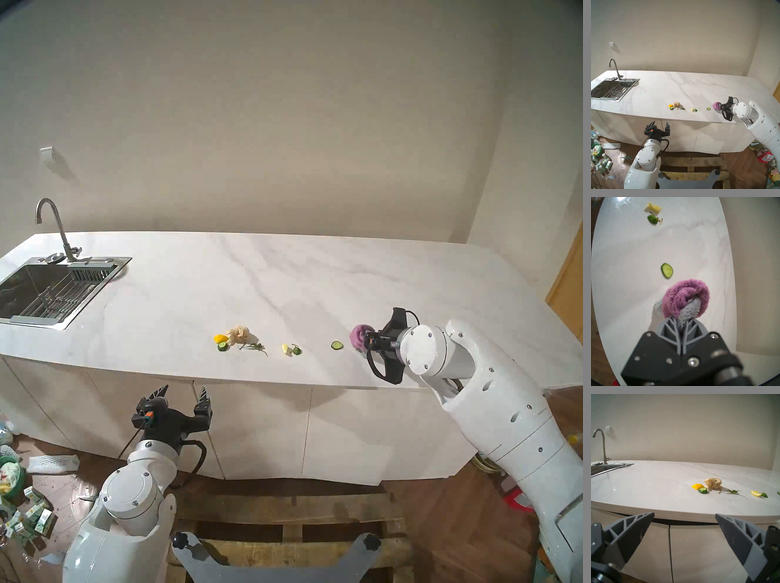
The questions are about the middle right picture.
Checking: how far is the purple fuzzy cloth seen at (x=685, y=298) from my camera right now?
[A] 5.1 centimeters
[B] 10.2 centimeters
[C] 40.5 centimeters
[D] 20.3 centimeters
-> [B] 10.2 centimeters
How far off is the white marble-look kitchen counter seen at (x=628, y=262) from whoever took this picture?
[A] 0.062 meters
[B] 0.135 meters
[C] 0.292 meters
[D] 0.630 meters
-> [B] 0.135 meters
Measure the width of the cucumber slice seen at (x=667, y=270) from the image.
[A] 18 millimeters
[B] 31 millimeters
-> [B] 31 millimeters
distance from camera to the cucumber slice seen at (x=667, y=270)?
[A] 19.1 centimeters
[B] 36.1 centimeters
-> [A] 19.1 centimeters
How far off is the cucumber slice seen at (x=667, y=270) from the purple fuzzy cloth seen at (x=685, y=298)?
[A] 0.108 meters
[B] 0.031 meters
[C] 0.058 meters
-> [A] 0.108 meters
